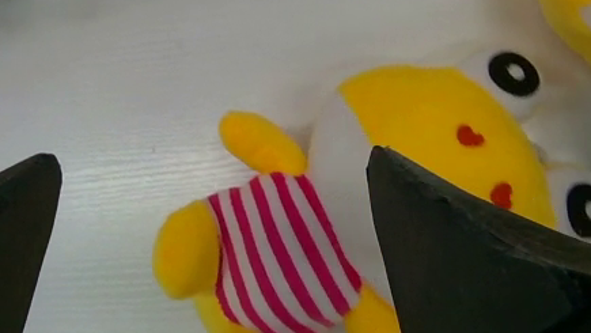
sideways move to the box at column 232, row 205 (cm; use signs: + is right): Box not visible.
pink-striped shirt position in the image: column 269, row 261
